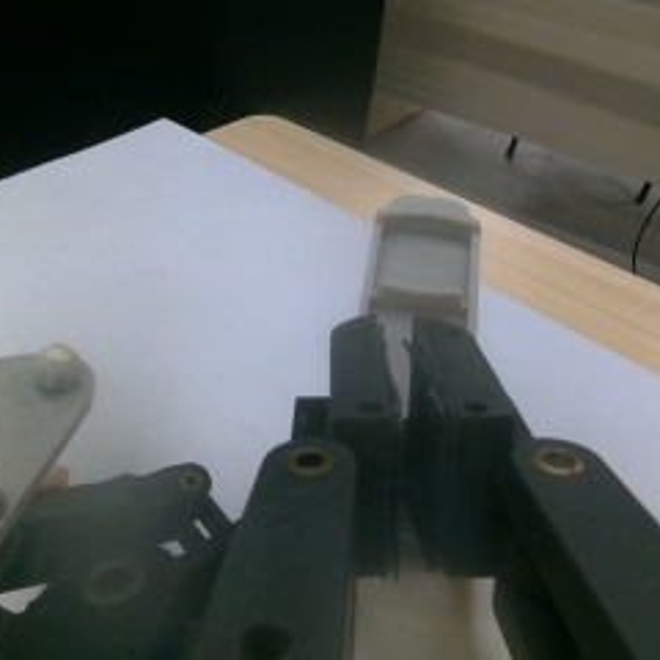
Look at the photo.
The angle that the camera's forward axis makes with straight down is 46°.
